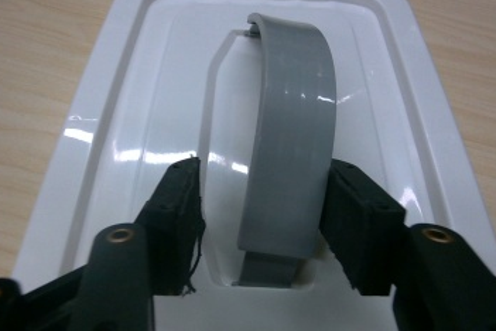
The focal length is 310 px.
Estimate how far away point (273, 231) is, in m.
0.09
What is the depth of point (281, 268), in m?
0.10
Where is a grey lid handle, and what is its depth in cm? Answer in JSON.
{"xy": [293, 133], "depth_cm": 8.0}
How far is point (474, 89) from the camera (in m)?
0.16
